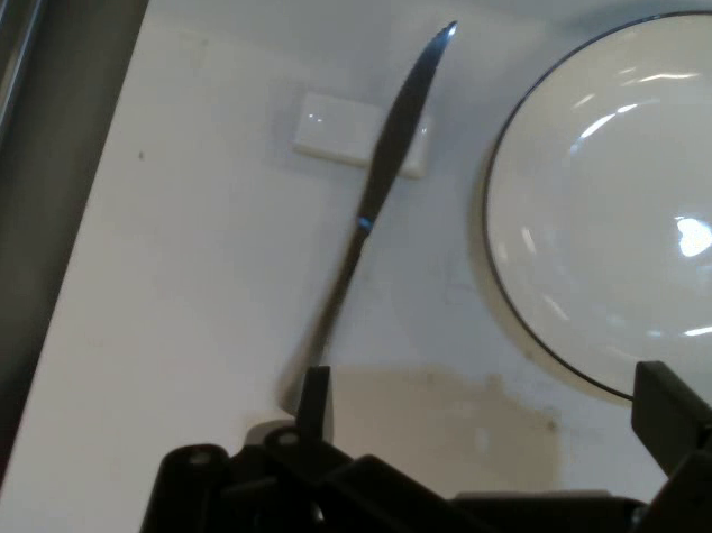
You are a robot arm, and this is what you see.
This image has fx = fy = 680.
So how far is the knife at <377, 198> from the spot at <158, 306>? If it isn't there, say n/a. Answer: 146 mm
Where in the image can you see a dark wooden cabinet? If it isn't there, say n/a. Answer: n/a
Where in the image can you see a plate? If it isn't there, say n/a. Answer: <614, 211>
